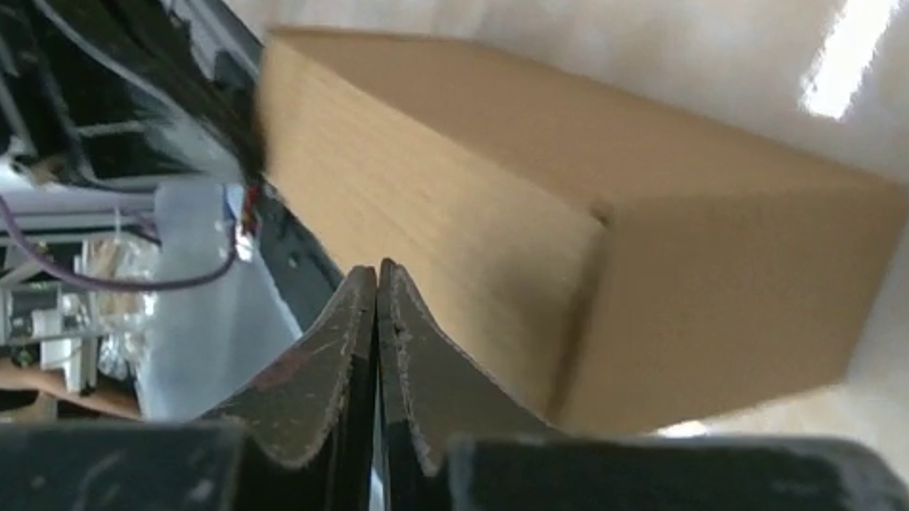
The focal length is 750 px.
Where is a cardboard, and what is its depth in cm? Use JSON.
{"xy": [647, 265], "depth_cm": 13.0}
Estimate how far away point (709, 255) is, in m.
0.14
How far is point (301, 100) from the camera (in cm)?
23.7
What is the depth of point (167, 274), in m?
0.84
